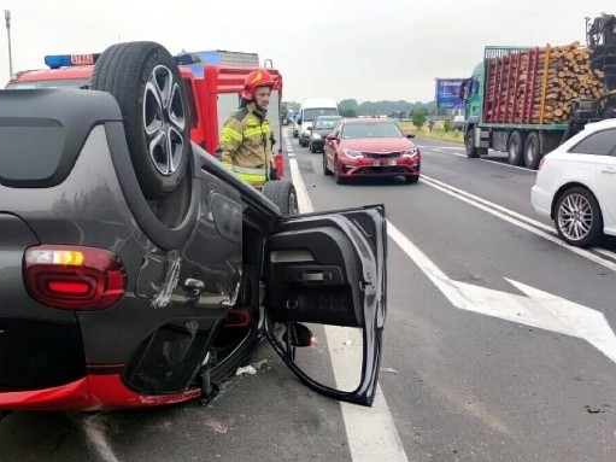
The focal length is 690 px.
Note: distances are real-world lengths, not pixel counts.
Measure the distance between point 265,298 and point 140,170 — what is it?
5.97 ft

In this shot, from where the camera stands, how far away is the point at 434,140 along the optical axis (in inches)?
1657

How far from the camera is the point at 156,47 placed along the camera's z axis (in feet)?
8.78

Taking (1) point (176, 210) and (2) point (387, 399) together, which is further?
(2) point (387, 399)

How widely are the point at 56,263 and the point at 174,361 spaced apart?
2.77ft

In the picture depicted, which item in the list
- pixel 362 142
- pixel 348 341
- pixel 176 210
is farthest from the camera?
pixel 362 142

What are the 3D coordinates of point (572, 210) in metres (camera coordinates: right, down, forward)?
(3.03, -0.24, 8.31)

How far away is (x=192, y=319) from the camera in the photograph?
2.90m

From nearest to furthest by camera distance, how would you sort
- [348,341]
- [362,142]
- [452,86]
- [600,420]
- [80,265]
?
[80,265] < [600,420] < [348,341] < [362,142] < [452,86]

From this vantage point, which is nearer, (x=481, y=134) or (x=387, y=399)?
(x=387, y=399)

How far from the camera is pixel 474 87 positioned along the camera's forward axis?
2387 cm

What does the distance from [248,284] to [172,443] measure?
39.8 inches

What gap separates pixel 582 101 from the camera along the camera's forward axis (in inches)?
686

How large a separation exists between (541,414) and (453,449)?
68cm

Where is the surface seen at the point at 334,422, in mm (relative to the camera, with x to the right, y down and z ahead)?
(132, 977, 3556)

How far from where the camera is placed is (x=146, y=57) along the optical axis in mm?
2559

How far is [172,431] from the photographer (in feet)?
11.2

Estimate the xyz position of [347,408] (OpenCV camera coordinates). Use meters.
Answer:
(0.21, 0.95, 3.74)

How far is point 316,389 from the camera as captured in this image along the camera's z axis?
390cm

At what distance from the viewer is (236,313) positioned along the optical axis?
12.9 feet

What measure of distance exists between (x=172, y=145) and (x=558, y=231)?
6754 millimetres

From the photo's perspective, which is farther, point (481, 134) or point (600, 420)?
point (481, 134)

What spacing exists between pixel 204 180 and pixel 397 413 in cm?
164
